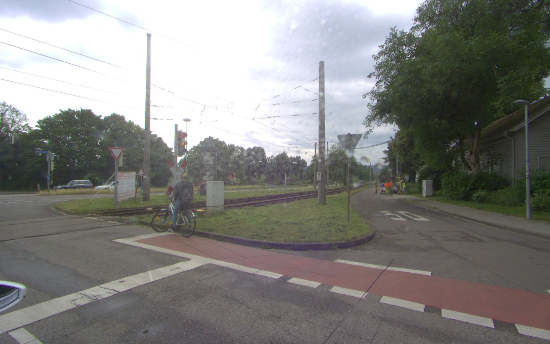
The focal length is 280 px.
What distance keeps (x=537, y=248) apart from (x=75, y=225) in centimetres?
1338

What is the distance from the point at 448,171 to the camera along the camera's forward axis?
27236 mm

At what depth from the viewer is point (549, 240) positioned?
7.79 m

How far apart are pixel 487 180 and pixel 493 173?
2.62ft

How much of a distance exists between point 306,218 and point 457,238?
465 cm

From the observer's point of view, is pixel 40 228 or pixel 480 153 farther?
pixel 480 153

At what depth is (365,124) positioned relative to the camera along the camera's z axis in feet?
89.7

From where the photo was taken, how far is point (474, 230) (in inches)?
366

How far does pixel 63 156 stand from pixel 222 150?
33829mm

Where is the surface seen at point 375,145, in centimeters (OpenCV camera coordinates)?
(1813, -554, 5113)

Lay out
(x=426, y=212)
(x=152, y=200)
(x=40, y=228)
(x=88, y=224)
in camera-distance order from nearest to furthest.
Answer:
1. (x=40, y=228)
2. (x=88, y=224)
3. (x=426, y=212)
4. (x=152, y=200)

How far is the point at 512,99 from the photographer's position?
13.4 meters

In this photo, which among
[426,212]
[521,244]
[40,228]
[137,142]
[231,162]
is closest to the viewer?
[521,244]

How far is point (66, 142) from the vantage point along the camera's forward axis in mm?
48234

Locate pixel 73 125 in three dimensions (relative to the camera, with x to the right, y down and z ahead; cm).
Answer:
(-3512, -867, 4899)

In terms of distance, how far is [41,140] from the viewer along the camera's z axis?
45876 millimetres

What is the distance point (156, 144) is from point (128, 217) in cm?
5159

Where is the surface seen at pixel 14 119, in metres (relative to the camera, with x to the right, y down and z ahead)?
(-47.27, -10.14, 51.01)

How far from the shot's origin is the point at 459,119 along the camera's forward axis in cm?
1979

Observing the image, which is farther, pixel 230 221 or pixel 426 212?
pixel 426 212

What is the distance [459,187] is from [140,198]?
22.6 m

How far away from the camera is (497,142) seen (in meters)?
20.9

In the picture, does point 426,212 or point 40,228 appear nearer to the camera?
point 40,228
